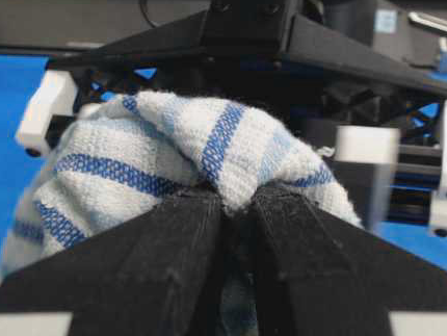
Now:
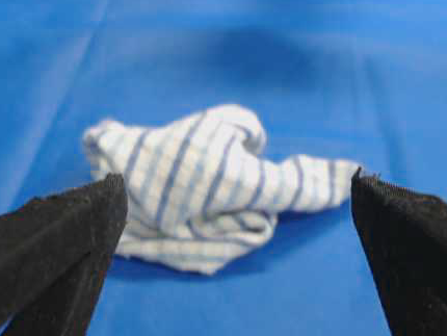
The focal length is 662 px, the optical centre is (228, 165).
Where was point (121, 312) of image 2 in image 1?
out of view
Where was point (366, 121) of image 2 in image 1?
out of view
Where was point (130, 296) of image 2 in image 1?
out of view
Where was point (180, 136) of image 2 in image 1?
out of view
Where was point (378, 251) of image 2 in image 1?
on the gripper
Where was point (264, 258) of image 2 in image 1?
out of view
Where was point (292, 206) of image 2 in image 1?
out of view
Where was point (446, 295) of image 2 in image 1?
on the gripper
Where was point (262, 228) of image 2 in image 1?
out of view
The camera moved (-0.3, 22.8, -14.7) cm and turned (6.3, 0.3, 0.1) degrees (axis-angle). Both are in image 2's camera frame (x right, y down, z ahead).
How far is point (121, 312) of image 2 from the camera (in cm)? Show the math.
Same point in image 1: out of view, so can't triangulate
Estimated depth ≈ 42.4 cm
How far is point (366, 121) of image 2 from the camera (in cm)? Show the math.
Same point in image 1: out of view, so can't triangulate
Estimated depth ≈ 56.5 cm
